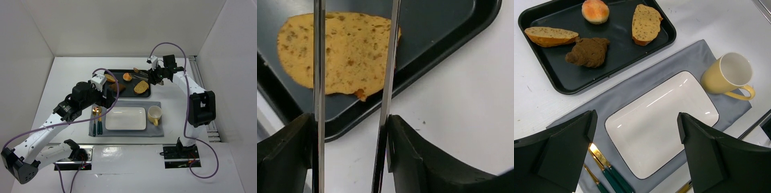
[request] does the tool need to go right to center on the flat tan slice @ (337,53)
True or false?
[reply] False
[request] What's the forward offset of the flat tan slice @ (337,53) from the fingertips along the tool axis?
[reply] 10.2 centimeters
